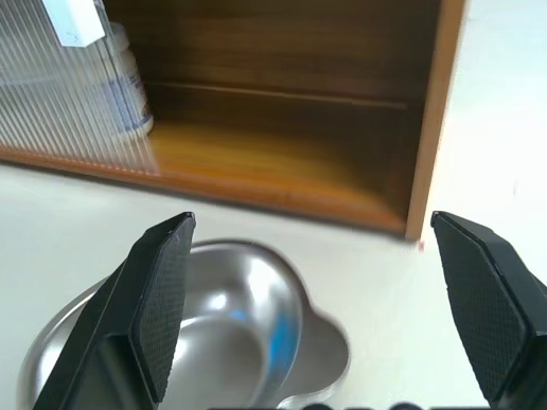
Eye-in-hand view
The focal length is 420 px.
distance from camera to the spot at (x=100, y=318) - 2.8 inches
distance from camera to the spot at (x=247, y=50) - 15.4 inches
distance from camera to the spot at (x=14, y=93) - 12.8 inches
